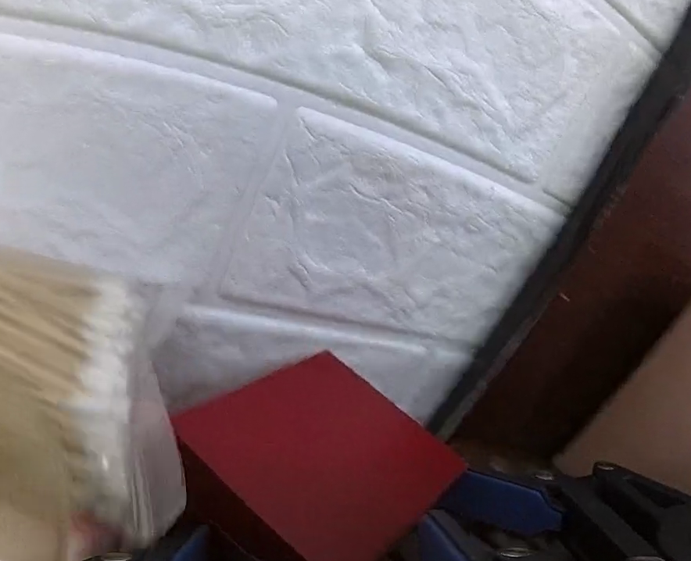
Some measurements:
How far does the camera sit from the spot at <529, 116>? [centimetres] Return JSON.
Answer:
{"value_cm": 19}
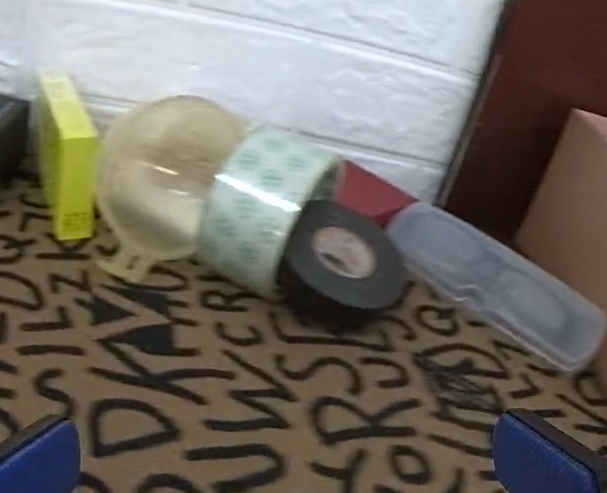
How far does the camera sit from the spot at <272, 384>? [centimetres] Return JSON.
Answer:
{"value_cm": 31}
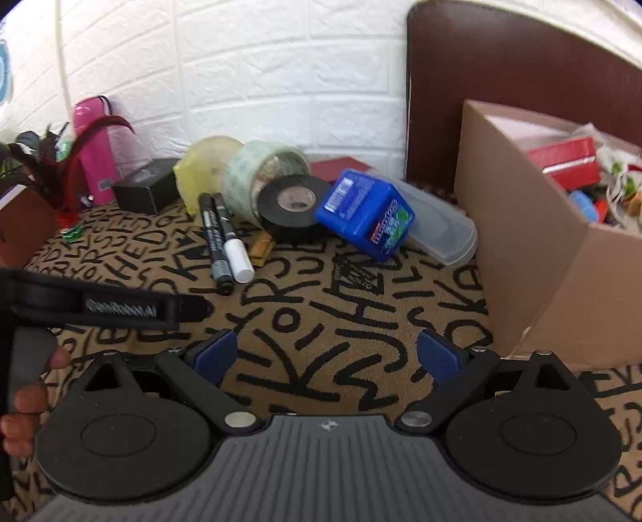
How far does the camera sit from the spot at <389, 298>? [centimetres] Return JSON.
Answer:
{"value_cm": 23}
